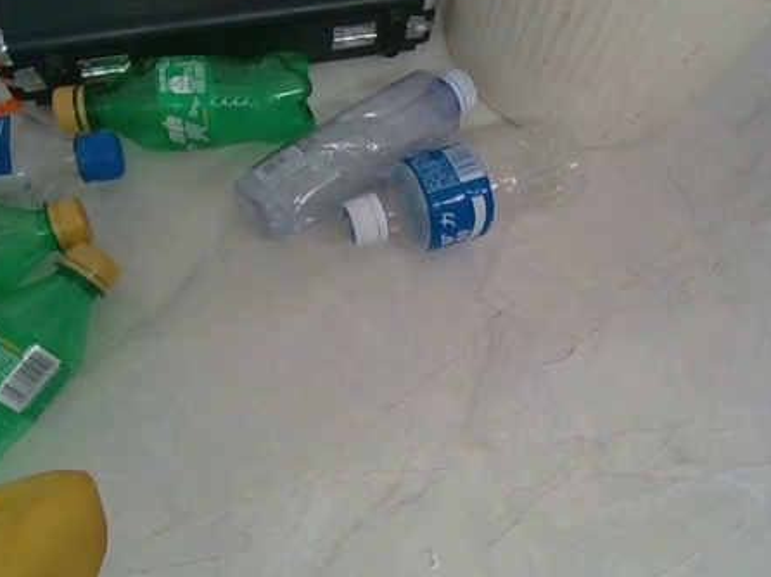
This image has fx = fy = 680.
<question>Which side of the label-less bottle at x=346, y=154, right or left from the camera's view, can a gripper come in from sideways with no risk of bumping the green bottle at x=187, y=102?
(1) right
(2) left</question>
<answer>1</answer>
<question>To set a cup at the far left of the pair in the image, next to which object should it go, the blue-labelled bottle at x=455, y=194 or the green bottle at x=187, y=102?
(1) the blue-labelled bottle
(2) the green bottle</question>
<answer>2</answer>
